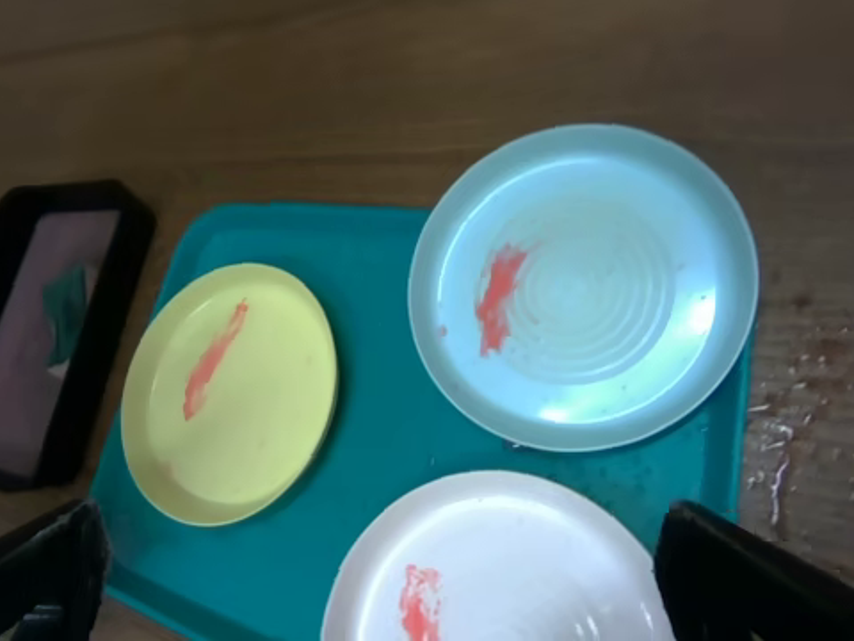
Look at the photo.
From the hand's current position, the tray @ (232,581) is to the left.
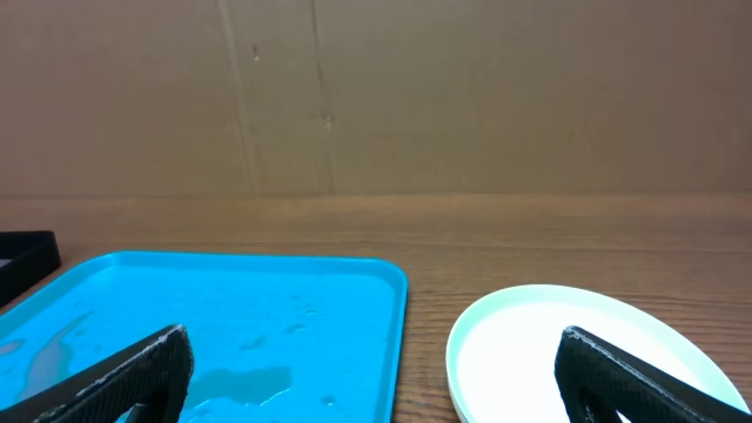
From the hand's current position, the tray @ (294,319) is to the left.
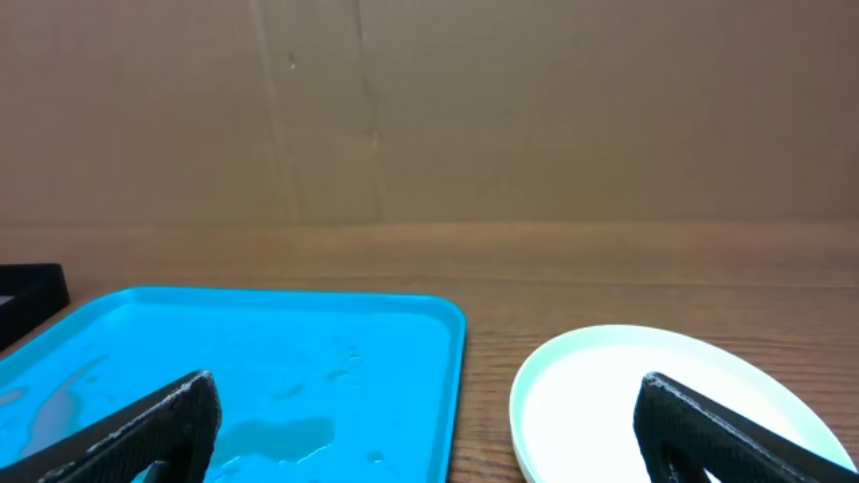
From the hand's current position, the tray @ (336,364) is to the left.
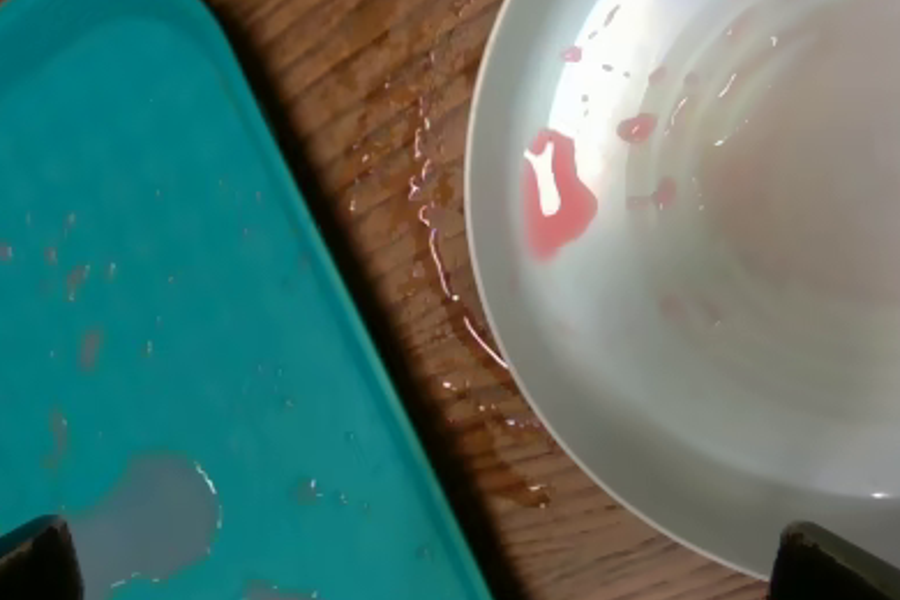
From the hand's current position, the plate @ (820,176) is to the right.
